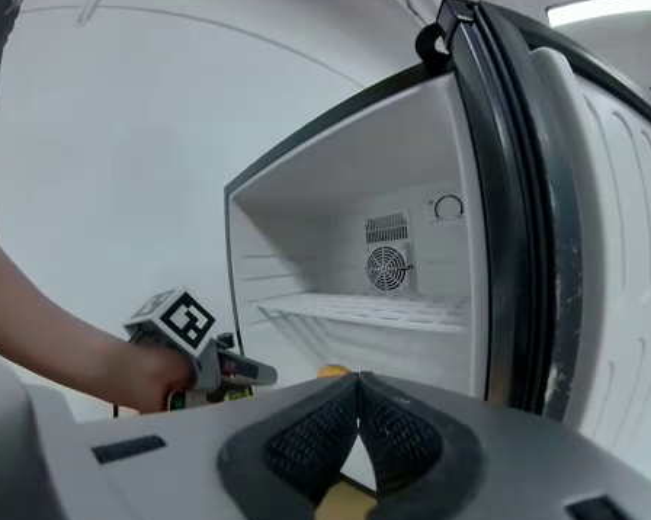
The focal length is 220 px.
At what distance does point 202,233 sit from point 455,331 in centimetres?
70.2

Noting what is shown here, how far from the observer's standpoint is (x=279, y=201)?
0.382 meters

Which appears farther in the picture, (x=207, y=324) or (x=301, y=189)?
(x=301, y=189)

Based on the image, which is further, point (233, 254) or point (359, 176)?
point (233, 254)

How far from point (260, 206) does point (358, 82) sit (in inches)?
47.42

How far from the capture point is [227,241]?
37.4cm

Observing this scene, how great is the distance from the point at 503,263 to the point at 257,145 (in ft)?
2.811

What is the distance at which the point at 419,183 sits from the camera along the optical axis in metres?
0.318

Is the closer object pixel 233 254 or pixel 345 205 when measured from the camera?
pixel 233 254

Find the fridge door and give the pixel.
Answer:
(597, 253)

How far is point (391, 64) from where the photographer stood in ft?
4.254

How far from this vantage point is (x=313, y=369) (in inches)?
18.32

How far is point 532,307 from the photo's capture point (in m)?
0.069

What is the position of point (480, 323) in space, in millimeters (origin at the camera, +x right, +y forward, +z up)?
(97, 115, -41)

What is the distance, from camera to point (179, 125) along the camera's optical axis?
59.2 centimetres

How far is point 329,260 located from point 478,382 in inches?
15.41

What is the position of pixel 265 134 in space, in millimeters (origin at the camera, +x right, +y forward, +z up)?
(-238, 765, 469)

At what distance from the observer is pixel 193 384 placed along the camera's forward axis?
19.8 cm
